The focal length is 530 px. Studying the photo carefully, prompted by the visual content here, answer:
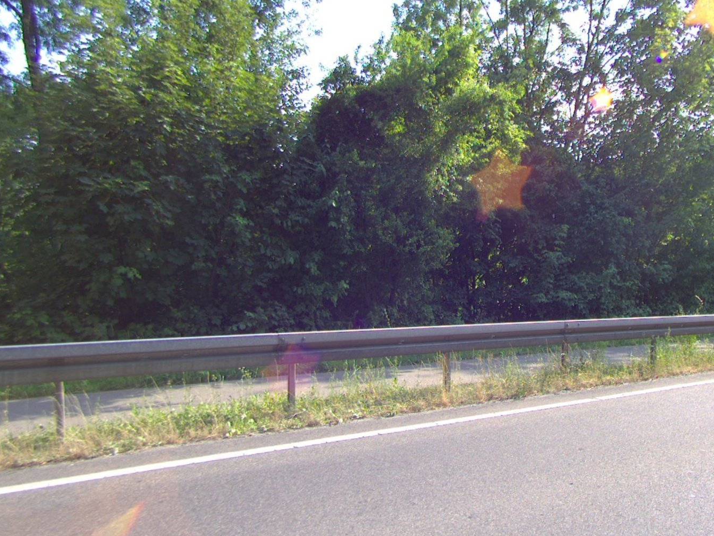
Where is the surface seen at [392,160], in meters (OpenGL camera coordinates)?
(0.68, 1.94, -9.85)

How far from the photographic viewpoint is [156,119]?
821cm

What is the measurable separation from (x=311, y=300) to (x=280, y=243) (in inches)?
63.6

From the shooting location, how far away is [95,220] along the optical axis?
29.0 feet

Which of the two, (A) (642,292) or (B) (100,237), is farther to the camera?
(A) (642,292)

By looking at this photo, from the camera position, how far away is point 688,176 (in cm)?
1386

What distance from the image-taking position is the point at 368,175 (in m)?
9.65

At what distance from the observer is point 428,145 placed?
31.9 ft

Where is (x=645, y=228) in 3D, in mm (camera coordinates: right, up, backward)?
(7646, 1000, -13155)

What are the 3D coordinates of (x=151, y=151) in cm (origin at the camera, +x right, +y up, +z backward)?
(-295, 163, -807)

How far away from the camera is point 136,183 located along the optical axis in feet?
28.1

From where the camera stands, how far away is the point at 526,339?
6786 mm

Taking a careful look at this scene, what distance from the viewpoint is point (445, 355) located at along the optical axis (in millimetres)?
9350

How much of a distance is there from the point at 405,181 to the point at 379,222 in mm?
1394

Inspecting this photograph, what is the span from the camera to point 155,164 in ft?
26.1

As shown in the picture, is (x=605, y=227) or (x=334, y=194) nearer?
(x=334, y=194)

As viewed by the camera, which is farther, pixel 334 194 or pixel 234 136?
pixel 334 194

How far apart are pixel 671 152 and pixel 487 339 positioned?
1039 centimetres

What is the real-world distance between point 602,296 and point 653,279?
316 centimetres

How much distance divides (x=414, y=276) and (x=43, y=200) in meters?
6.12

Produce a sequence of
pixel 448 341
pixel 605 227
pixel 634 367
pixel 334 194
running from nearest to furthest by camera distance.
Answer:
pixel 448 341
pixel 634 367
pixel 334 194
pixel 605 227

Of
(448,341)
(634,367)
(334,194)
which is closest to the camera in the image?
(448,341)

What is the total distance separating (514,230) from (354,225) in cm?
656
